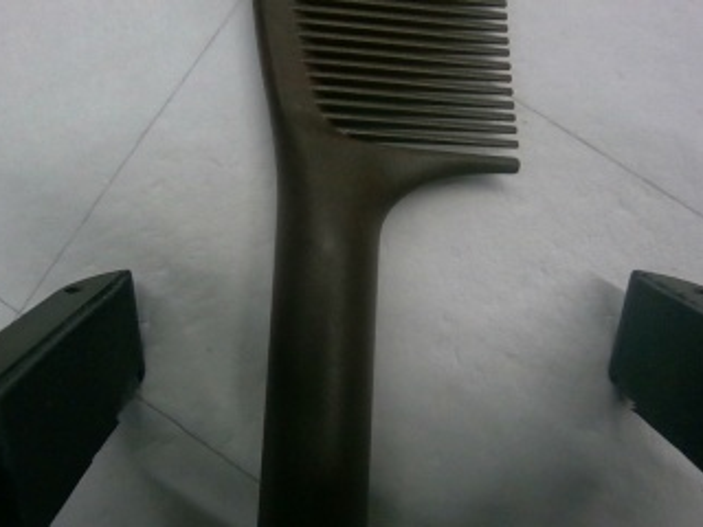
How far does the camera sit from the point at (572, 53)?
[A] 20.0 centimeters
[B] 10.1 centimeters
[B]
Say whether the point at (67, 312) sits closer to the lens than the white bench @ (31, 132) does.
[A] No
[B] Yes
[B]
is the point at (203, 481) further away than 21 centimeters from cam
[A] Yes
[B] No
[B]
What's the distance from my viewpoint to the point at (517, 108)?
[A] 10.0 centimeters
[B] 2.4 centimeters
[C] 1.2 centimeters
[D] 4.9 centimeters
[A]
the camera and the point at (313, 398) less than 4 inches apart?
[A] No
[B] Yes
[B]
